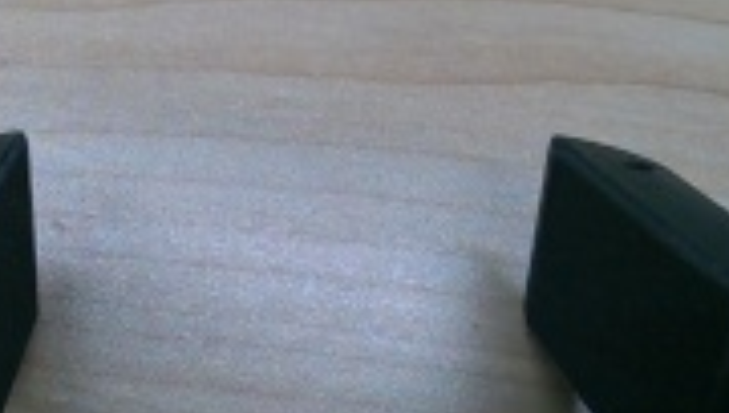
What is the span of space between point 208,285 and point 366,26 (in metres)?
0.046

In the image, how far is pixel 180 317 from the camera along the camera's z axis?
10.6cm

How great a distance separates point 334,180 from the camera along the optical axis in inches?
4.60

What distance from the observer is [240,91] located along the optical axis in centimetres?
12.1

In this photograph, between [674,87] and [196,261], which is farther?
[674,87]

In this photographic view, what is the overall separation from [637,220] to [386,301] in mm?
38

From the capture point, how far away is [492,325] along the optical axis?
112 millimetres

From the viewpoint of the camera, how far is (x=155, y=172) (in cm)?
11.4

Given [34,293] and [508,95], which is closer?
[34,293]

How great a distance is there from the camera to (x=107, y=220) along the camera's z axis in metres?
0.110

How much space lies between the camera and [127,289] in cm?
10.6

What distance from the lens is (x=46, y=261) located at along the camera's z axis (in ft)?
0.349

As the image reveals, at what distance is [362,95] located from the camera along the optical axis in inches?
4.86

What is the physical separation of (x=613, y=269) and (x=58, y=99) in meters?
0.074

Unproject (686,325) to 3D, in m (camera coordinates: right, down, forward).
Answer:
(0.025, 0.009, 0.075)

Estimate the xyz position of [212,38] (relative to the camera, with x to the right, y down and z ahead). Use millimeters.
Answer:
(-22, -24, 124)

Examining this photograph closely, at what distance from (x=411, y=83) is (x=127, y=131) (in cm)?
4.0

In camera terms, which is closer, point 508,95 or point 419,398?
point 419,398

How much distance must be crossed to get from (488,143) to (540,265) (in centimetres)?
2.9

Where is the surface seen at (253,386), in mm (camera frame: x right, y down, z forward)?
(-13, 21, 104)
